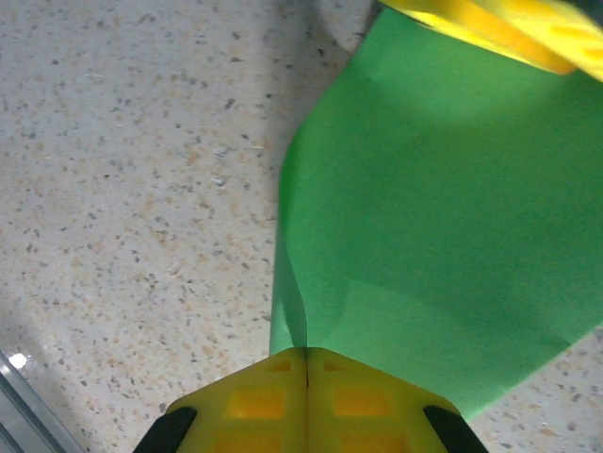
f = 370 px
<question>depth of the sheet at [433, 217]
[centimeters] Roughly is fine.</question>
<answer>about 11cm</answer>
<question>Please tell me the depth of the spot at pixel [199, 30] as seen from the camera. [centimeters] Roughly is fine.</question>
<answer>about 13cm</answer>
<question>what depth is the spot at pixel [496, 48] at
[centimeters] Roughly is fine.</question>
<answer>about 9cm</answer>
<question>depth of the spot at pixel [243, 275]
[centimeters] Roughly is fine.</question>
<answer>about 14cm</answer>
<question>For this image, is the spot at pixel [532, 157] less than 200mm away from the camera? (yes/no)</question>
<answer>yes</answer>
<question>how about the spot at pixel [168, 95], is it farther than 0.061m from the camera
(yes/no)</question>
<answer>yes</answer>
